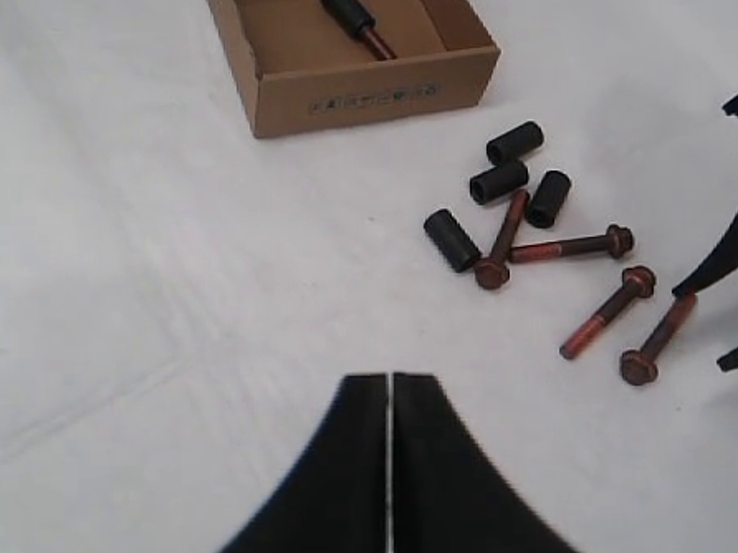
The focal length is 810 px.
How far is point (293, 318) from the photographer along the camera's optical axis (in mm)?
420

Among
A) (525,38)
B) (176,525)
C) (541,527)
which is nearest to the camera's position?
(541,527)

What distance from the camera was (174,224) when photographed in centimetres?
43.4

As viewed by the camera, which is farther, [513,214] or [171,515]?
[513,214]

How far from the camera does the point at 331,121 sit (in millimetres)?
473

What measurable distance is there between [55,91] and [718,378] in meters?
0.40

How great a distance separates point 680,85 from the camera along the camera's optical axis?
550mm

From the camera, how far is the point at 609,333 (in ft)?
1.47

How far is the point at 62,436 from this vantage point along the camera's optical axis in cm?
37.5

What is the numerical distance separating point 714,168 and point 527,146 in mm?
131

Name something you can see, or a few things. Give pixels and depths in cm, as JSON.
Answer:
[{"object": "sleeves", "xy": [513, 143], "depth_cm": 48.1}]

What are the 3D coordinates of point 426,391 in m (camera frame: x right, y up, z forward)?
(0.008, -0.015, 0.110)

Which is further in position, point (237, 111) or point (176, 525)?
point (237, 111)

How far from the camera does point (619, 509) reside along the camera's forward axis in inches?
15.79

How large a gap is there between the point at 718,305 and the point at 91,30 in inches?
15.84

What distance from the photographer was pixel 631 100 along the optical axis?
0.54 meters

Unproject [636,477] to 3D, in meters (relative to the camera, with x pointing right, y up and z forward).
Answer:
(0.131, -0.098, 0.410)

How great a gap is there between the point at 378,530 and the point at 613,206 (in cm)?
43.4
